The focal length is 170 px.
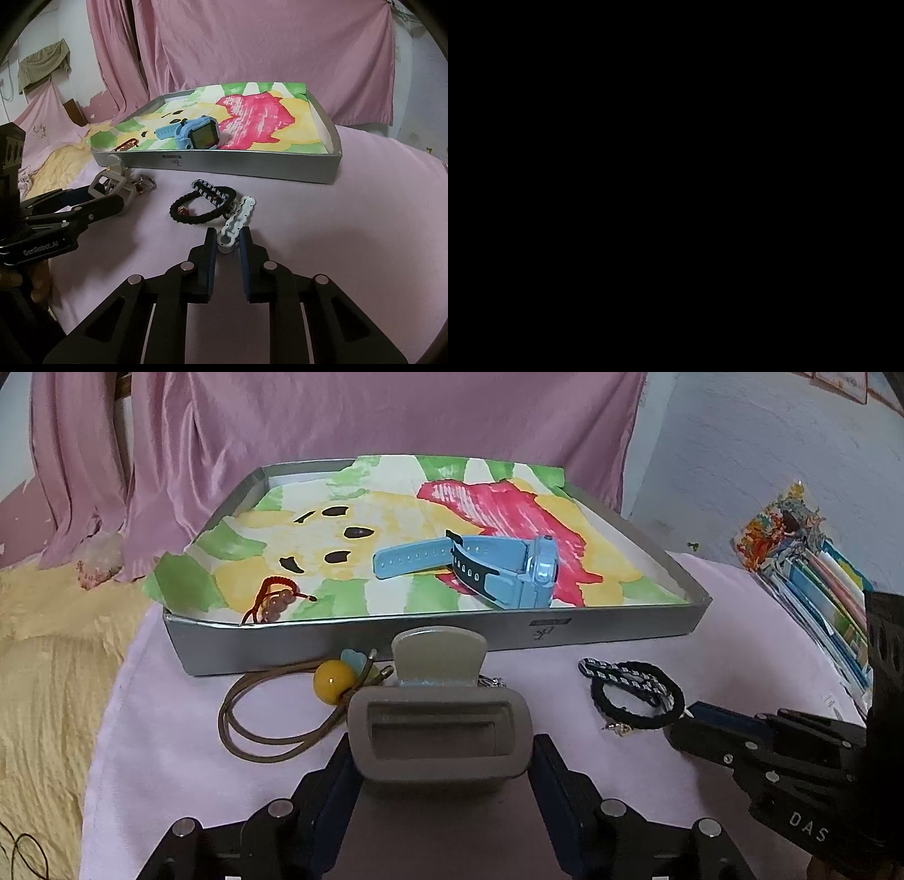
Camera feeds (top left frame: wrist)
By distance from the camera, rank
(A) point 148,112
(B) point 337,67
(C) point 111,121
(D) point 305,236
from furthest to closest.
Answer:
1. (C) point 111,121
2. (B) point 337,67
3. (A) point 148,112
4. (D) point 305,236

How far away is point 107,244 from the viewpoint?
0.133 meters

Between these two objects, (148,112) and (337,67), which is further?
(337,67)

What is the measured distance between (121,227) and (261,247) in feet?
0.438

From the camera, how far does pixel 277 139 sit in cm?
20.7

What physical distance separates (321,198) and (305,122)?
0.148 meters

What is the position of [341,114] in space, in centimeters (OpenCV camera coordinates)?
(65.3, -42.3, 73.9)

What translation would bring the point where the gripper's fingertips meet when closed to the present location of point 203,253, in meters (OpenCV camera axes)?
(-0.013, -0.002, -0.042)

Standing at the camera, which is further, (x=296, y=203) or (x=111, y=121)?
(x=111, y=121)

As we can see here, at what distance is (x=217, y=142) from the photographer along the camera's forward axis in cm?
20.1

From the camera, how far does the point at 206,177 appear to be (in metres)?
0.176

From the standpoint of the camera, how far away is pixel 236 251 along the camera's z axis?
120 mm

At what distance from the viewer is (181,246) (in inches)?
5.02

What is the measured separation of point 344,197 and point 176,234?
157 mm

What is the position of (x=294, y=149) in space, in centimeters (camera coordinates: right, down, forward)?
(8.1, -4.6, 18.7)

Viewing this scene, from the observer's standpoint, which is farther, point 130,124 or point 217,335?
point 130,124

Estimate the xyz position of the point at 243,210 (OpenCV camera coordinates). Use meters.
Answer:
(0.015, 0.017, 0.140)

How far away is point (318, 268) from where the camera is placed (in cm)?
10.0

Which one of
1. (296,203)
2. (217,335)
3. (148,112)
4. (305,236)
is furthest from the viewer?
(148,112)

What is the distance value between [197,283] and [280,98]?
12.81 inches

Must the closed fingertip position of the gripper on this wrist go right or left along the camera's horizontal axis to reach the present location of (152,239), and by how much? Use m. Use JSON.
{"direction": "left", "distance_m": 0.063}

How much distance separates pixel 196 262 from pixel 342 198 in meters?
0.139

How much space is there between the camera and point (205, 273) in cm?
7.3

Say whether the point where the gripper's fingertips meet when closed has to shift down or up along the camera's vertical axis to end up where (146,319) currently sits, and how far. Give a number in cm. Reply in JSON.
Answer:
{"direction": "down", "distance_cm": 1.9}

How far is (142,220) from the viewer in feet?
0.488

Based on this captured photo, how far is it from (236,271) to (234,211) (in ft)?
0.155

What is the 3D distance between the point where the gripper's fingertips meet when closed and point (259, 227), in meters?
0.027
